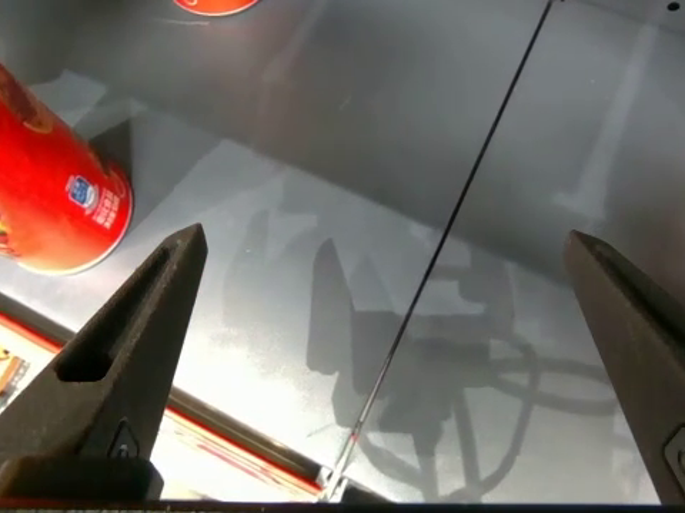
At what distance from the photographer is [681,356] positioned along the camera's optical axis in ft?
0.257

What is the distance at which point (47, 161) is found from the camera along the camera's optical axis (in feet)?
0.642

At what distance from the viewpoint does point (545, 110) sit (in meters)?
0.278

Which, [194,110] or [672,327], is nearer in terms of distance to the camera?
[672,327]

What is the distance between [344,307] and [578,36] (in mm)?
232

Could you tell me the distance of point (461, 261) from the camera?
0.819 ft

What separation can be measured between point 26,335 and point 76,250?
5.5cm

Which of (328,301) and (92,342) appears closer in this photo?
(92,342)

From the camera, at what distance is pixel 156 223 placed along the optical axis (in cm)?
26.5

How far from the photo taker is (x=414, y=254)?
0.827ft

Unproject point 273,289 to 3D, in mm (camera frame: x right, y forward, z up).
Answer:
(-37, 249, -18)

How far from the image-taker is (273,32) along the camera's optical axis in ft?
0.994

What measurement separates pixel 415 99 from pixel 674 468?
245 millimetres

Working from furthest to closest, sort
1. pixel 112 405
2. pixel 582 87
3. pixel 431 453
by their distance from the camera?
pixel 582 87
pixel 431 453
pixel 112 405

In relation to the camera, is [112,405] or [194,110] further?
[194,110]

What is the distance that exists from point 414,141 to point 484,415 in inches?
6.12

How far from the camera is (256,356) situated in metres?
0.238

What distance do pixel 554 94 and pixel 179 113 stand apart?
23.0cm

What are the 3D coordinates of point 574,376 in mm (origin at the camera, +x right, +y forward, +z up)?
(115, 227, -60)

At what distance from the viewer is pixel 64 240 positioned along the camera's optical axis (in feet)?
0.747

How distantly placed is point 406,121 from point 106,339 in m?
0.230

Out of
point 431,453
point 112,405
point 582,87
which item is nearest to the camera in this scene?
point 112,405

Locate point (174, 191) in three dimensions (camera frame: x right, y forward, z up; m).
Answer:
(-0.096, 0.271, 0.037)
